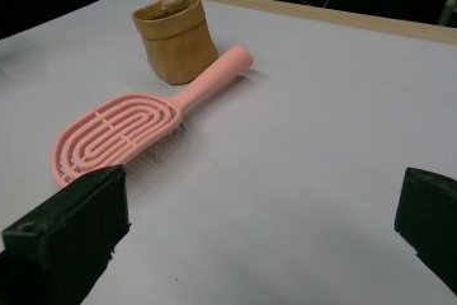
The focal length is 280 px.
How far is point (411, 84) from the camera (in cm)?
26.5
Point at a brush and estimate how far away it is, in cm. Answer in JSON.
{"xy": [122, 134], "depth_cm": 23.0}
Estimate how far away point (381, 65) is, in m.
0.294
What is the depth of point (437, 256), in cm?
7.4
